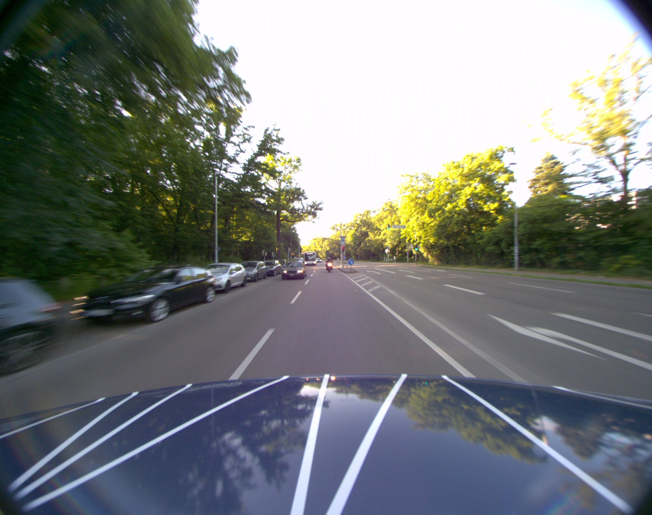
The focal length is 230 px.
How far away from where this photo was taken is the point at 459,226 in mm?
24472

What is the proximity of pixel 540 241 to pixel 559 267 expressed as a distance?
2095mm

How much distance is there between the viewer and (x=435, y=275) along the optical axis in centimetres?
1648

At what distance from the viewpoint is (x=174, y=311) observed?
23.1ft

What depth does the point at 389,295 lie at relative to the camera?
949cm

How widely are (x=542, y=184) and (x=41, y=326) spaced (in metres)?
54.8

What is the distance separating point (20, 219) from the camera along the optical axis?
6.56m

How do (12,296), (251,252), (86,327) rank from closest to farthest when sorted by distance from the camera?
(12,296)
(86,327)
(251,252)

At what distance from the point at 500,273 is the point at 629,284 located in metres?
6.91

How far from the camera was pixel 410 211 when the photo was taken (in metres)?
40.0

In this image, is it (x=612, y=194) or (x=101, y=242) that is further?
(x=612, y=194)

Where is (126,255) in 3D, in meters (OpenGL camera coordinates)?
(-9.30, 0.19, -10.61)

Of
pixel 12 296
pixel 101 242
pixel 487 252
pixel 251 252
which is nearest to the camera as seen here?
pixel 12 296

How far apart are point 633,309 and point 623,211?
1332 centimetres

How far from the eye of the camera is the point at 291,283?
605 inches

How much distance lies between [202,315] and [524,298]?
1066 cm

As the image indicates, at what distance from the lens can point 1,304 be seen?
3332 millimetres

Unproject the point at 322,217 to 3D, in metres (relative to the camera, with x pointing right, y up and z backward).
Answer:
(-0.89, 7.31, -39.11)

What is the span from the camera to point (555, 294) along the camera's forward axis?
8.39 m

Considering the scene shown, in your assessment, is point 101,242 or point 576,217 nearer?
point 101,242

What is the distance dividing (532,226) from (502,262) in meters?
4.68

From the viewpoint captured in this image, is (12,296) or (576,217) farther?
(576,217)

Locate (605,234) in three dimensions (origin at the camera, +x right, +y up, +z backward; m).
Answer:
(18.25, 1.67, -15.02)
